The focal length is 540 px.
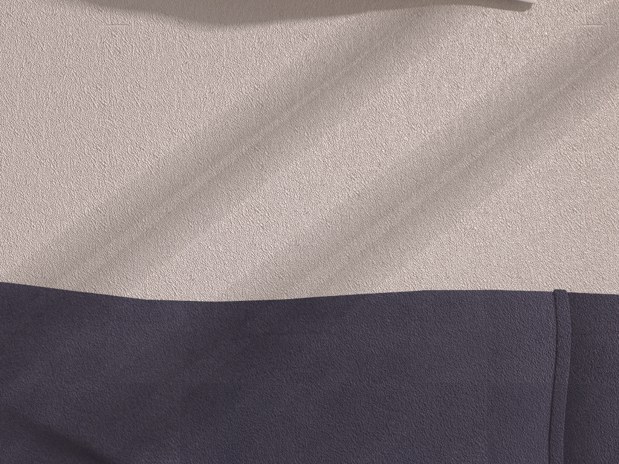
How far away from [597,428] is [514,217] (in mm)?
369

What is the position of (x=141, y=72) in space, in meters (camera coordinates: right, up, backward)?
(-0.28, 0.27, -0.90)

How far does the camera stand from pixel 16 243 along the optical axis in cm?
90

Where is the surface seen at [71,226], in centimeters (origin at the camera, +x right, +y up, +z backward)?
(-40, 1, -90)

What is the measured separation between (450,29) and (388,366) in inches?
22.5

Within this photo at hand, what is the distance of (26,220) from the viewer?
2.96 ft

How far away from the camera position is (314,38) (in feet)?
2.96

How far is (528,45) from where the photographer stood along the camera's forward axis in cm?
90

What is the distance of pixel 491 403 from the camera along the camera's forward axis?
0.88 metres

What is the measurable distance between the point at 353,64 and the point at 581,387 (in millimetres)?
655

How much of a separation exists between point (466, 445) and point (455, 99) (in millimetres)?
571

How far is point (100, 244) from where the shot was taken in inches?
35.5

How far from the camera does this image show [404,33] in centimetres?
90

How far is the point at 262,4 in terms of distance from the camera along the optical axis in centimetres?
90

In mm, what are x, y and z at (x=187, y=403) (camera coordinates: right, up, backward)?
(-199, -280, -874)

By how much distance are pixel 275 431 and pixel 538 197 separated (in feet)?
1.92

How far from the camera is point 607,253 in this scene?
2.95ft

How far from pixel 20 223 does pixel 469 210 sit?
756 mm
